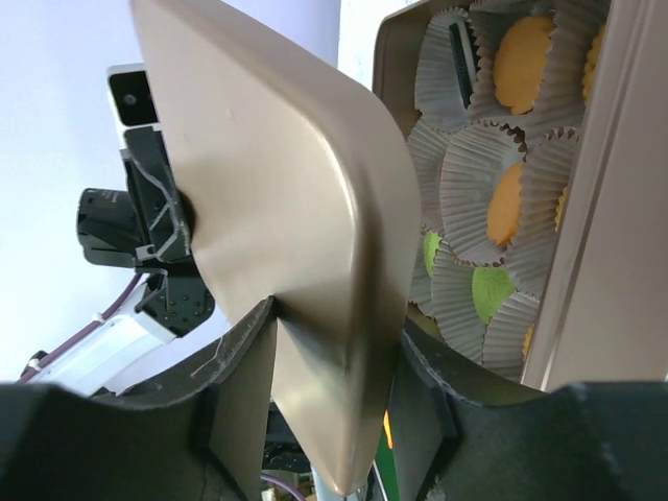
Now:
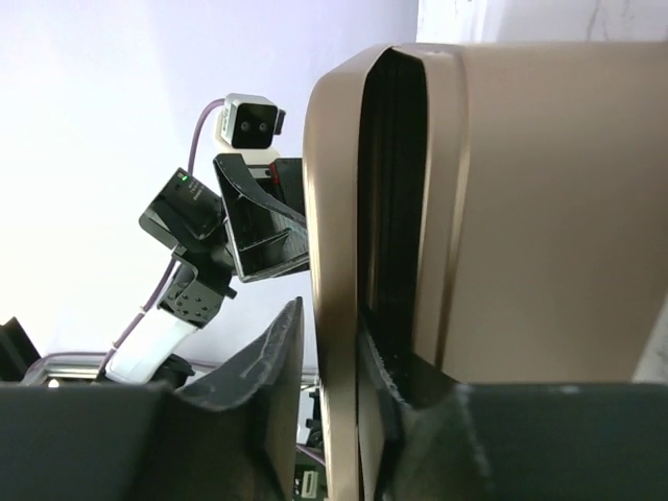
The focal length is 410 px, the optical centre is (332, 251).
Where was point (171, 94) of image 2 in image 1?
[66, 94]
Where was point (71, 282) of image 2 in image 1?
out of view
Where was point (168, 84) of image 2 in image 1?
[62, 81]
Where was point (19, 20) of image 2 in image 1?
out of view
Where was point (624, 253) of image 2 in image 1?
out of view
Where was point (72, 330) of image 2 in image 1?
out of view
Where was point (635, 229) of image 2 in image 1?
out of view
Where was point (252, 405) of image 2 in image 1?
on the gripper
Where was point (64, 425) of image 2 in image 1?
on the gripper
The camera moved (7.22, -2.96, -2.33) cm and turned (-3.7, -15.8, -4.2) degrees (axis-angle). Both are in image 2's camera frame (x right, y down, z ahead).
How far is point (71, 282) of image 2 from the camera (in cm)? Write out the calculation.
Same point in image 1: out of view, so can't triangulate
Depth ≈ 92.7 cm
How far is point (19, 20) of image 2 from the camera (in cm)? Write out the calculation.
Same point in image 1: out of view, so can't triangulate
Depth ≈ 62.6 cm
